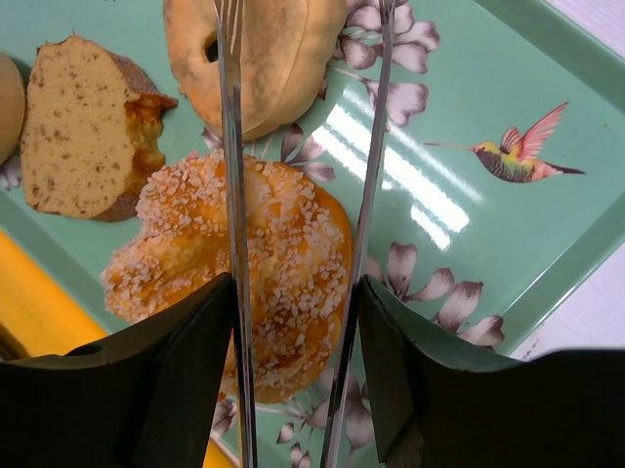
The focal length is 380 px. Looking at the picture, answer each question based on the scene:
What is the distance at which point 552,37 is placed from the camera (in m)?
0.20

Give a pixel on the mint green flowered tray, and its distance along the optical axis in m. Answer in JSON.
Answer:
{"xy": [469, 224], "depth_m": 0.217}

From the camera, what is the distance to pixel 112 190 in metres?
0.23

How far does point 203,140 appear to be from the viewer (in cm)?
24.2

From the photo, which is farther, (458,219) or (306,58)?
(458,219)

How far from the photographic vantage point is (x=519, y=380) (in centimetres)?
4.0

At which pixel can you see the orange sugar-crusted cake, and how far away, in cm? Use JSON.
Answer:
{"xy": [283, 253], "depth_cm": 15.1}

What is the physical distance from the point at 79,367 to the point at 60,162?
231mm

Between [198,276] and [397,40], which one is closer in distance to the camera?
[198,276]

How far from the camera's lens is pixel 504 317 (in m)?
0.22

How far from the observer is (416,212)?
222 mm

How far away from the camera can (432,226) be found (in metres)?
0.22

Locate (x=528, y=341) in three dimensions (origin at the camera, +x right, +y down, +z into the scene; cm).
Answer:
(12.3, 5.8, 21.7)

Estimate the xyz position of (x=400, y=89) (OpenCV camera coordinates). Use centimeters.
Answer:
(5.0, -8.6, 21.8)

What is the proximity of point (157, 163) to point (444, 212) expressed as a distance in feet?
0.59

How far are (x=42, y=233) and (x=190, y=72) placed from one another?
6.43 inches

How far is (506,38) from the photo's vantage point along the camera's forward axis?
20.6cm

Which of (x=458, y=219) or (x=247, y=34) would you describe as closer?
(x=247, y=34)

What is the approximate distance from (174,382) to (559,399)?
7.3cm
